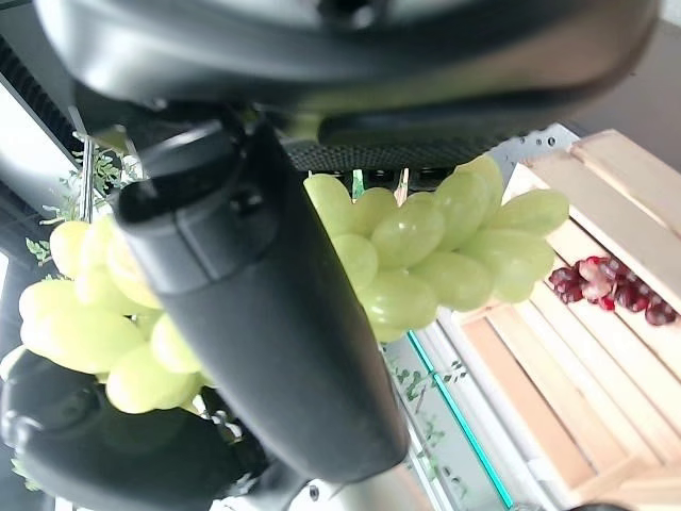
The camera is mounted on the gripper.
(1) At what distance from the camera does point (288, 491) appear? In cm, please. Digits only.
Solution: 13.0
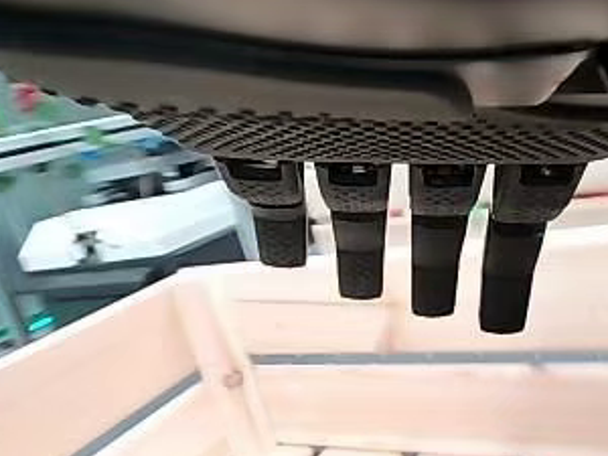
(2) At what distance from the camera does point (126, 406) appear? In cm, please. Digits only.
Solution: 36.7
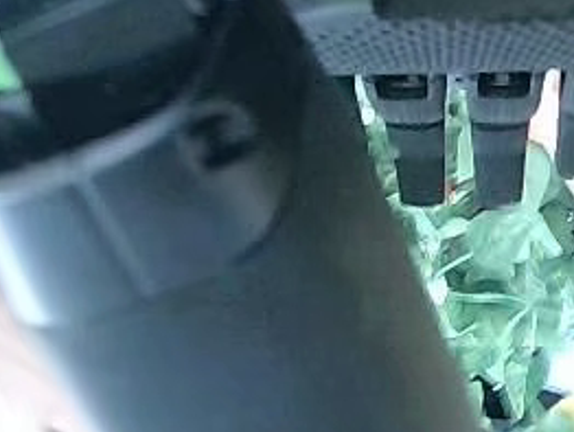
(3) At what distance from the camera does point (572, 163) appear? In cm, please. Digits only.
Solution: 15.5
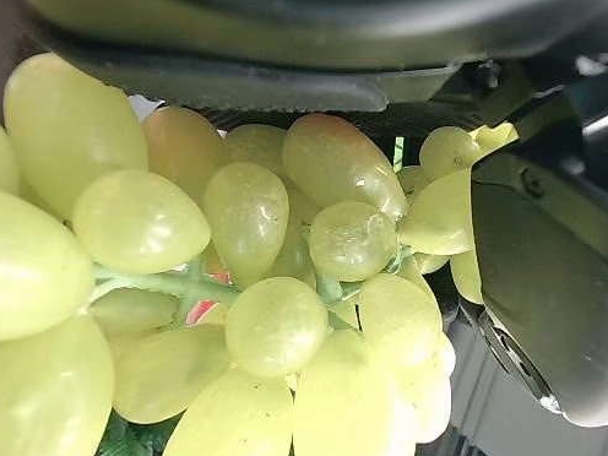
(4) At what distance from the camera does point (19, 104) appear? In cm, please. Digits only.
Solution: 7.4
